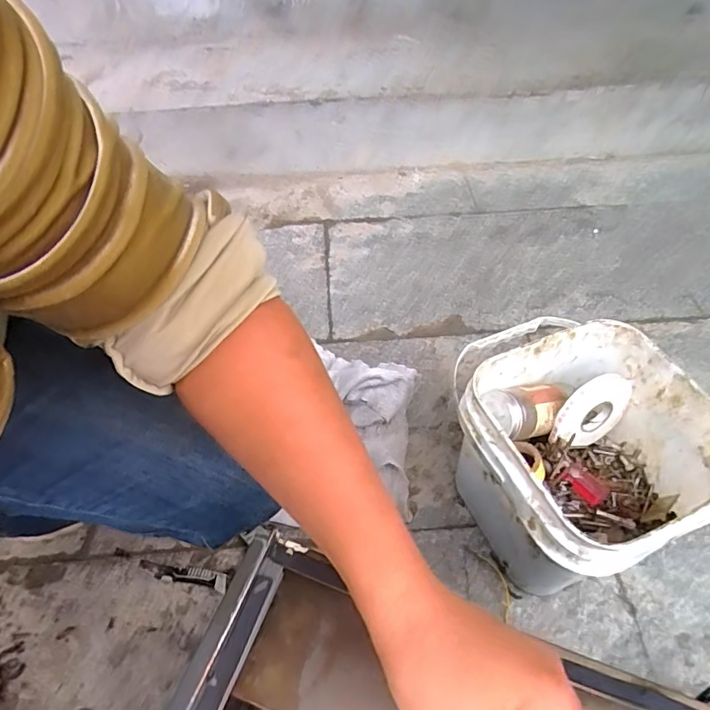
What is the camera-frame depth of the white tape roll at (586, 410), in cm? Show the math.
Opposite edges: (551, 442), (619, 375)
Actual size parallel to the image plane ≈ 10.5 cm
Size in the image = sqrt((619 - 551)^2 + (442 - 375)^2) = 95 px
Focal length ≈ 490 px
Distance from the camera = focal length * actual size / size in the image = 490 * 10.5 / 95 = 54.2 cm
